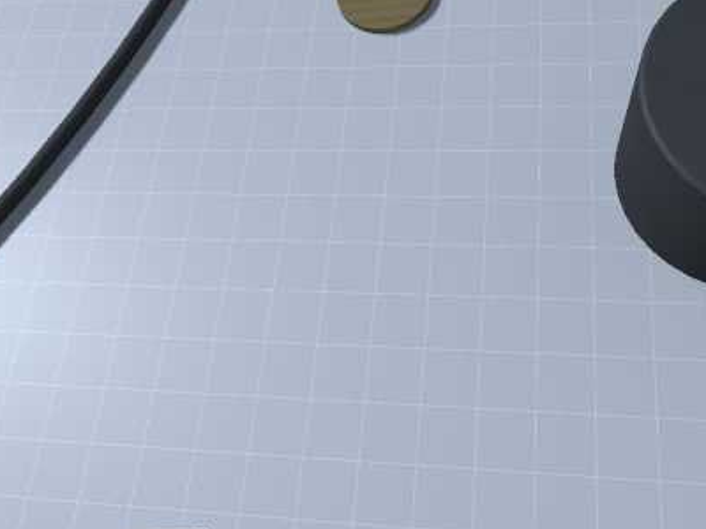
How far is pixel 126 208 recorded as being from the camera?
163 mm

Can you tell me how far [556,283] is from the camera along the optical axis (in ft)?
0.443

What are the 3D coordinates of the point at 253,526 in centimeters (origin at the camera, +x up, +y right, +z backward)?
(-4.9, -1.8, -13.4)

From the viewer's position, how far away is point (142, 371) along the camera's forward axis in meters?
0.149

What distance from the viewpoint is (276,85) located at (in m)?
0.165

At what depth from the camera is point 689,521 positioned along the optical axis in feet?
0.382

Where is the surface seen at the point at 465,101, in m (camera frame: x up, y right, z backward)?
(0.037, 0.025, -0.153)

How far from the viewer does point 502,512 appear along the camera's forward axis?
124 millimetres

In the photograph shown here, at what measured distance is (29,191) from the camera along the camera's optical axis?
16.9 cm

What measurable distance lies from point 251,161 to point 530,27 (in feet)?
0.234

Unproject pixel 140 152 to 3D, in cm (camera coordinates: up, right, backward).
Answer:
(2.6, -4.9, -16.7)

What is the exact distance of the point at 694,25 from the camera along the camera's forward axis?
109 mm

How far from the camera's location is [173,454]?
0.142 metres
